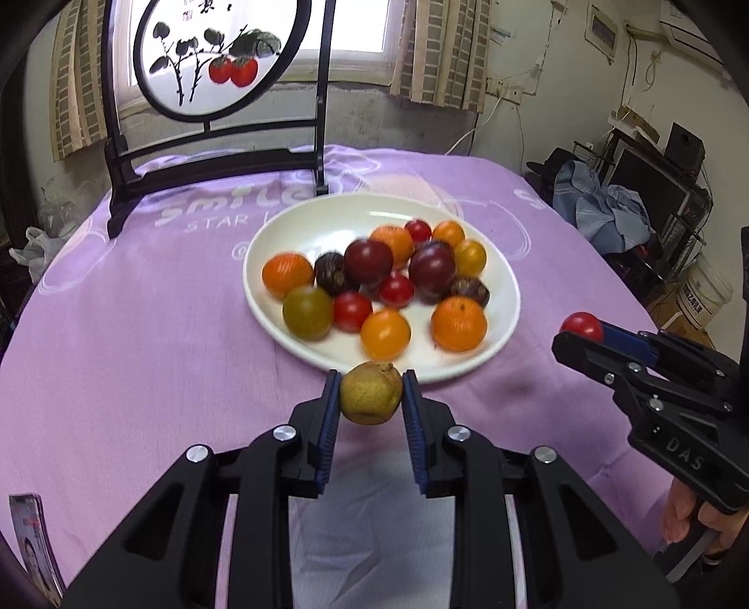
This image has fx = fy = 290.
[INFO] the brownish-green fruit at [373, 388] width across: 24 millimeters
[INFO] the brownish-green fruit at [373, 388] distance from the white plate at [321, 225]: 249 millimeters
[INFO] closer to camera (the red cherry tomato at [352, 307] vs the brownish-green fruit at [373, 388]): the brownish-green fruit
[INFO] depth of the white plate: 313 millimeters
